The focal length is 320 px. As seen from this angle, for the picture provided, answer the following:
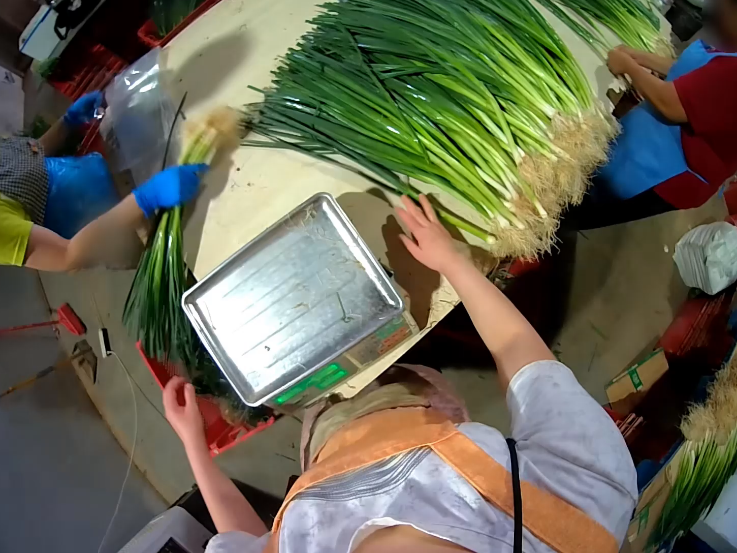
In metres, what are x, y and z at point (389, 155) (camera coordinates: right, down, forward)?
(0.045, -0.251, 0.618)

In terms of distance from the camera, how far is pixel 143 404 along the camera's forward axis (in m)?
1.452

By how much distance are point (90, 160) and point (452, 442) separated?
3.511 ft

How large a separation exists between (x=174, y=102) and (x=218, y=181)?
34.8 centimetres

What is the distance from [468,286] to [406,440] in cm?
30.5

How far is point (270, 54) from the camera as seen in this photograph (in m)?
0.664

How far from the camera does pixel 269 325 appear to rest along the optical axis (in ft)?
1.707

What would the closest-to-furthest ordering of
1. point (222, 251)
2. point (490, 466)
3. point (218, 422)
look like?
point (490, 466) → point (222, 251) → point (218, 422)

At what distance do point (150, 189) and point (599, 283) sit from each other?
195.4 centimetres

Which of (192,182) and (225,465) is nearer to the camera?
(192,182)

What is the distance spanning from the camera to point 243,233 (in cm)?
64.1

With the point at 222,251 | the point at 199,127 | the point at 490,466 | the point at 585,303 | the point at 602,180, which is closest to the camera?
the point at 490,466

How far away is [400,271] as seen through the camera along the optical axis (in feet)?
2.084

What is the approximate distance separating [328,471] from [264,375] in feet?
0.930

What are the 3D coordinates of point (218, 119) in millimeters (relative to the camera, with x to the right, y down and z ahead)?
(-318, -333, 552)

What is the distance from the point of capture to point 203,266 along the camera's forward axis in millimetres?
645

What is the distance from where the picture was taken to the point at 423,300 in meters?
0.643

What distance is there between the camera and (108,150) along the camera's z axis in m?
0.691

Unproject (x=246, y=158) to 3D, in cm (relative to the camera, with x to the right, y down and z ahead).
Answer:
(-28.1, -27.2, 65.2)

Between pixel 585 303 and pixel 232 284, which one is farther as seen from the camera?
pixel 585 303

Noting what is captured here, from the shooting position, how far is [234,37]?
2.167 feet

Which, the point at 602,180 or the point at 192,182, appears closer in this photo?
the point at 192,182

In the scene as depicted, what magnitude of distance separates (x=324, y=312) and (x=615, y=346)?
174.8cm
